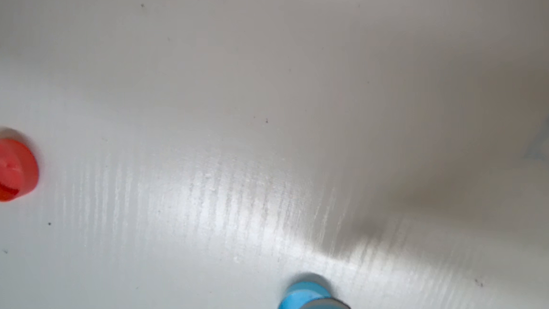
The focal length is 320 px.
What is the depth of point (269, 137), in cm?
13.5
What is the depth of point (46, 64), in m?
0.135
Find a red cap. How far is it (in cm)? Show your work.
Location: (2, 160)
Edges: (1, 139), (5, 201)
Apparent size = √((5 − 1)² + (201 − 139)²) = 62 px
Physical size ≈ 2.7 cm
Distance = focal length × physical size ÷ apparent size = 320 × 2.7 ÷ 62 = 13.9 cm
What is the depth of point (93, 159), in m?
0.143
